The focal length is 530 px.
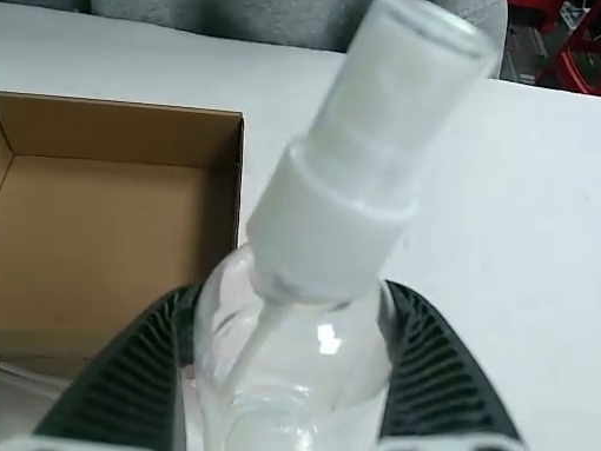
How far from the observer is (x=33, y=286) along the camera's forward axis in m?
0.304

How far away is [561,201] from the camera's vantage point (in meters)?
0.399

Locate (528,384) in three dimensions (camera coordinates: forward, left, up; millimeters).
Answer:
(306, -130, -91)

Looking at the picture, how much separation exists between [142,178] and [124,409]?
288 millimetres

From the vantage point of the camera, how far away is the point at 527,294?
343mm

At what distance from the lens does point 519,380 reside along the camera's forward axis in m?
0.306

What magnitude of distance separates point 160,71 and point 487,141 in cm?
27.5

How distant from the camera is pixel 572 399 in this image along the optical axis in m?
0.305

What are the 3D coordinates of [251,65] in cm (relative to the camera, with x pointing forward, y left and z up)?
(46.9, 4.3, 14.2)

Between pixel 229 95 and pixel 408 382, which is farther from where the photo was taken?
pixel 229 95

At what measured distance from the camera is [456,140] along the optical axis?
1.397 ft

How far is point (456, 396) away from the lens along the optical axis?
0.298ft

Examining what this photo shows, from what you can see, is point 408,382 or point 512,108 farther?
point 512,108

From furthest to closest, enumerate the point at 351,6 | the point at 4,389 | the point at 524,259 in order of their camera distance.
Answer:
the point at 351,6 > the point at 524,259 > the point at 4,389

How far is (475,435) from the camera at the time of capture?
0.266 feet

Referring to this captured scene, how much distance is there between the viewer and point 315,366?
0.115 metres

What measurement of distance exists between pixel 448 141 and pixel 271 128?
141 millimetres

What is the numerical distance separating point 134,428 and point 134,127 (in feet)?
0.925

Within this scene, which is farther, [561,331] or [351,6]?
[351,6]

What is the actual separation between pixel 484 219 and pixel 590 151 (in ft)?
0.452

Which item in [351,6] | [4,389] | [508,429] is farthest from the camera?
[351,6]

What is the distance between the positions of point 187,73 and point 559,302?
0.332m

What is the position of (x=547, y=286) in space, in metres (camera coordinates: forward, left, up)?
(0.350, -0.162, -0.040)
